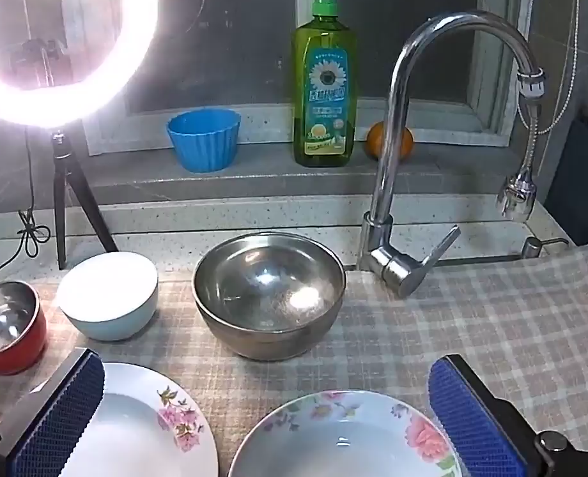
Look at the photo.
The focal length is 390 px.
Tell me how far it is between the point at (193, 204) and the point at (190, 428). [m] No need to be exact.
0.36
What's the camera's distance to the point at (206, 28) in m? No need to be exact.
0.54
Depth-wise, which is further back, the point at (180, 401) or the point at (226, 92)?
point at (226, 92)
What's the spatial distance between the point at (226, 92) and the point at (206, 28) in m? No need to be exact.
0.11
Distance from camera: which is greater, the point at (417, 461) or the point at (193, 204)?
point at (193, 204)
